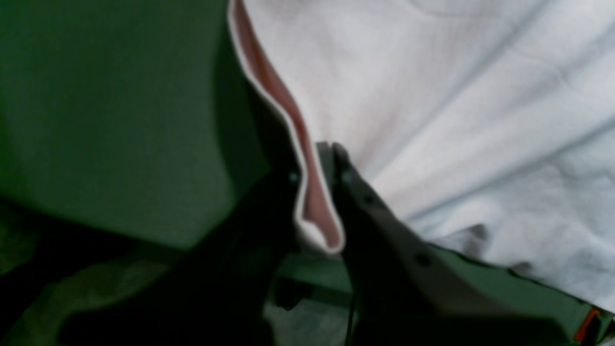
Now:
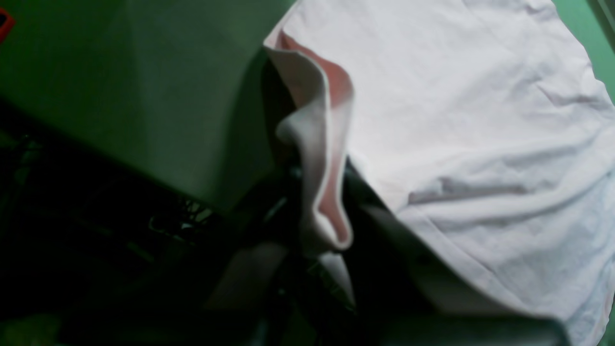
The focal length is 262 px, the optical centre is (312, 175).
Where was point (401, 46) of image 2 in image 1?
out of view
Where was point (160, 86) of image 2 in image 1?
[15, 45]
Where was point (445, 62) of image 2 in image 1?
out of view
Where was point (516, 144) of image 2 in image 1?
out of view
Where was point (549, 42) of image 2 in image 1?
out of view
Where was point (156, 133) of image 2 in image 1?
[35, 139]
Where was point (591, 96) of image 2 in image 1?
out of view
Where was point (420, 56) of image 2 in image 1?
out of view
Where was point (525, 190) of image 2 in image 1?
out of view
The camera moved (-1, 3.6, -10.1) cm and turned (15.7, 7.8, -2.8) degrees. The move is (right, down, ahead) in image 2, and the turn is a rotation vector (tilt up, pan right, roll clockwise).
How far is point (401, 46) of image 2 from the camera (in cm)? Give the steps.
Match in image 1: out of view, so can't triangulate
Estimated depth ≈ 26.3 cm
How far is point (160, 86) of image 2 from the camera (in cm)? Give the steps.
Match in image 1: (15, 45)
Lens distortion: too large to triangulate
Estimated depth ≈ 18.9 cm
